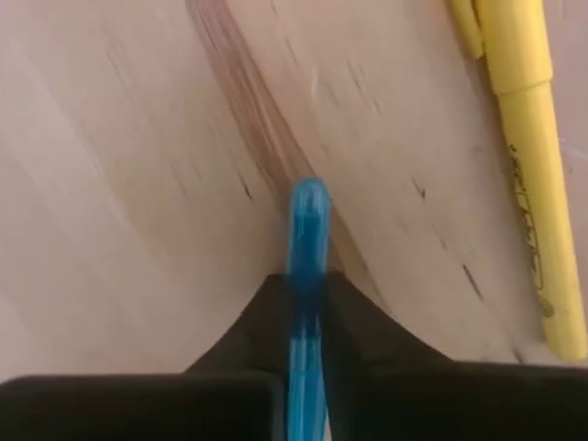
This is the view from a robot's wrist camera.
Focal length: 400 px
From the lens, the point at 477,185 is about 4.0 in away.
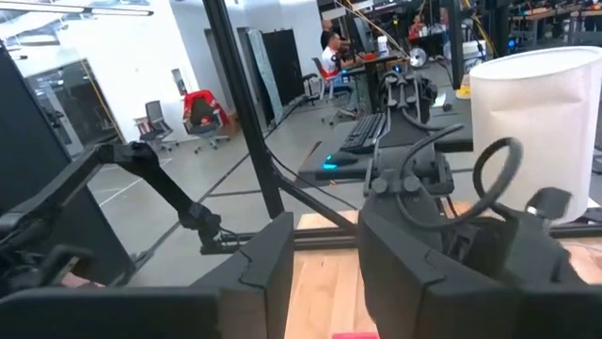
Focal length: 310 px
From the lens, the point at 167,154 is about 211.9 in away.
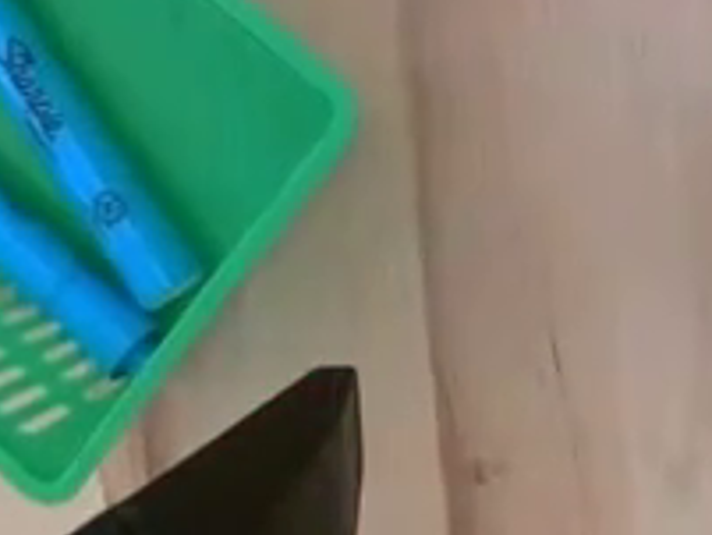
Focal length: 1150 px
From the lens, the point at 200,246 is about 11.7 in away.
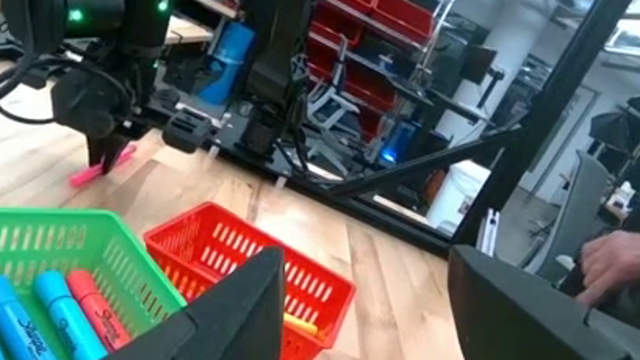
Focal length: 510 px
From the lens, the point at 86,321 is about 12.2 in away.
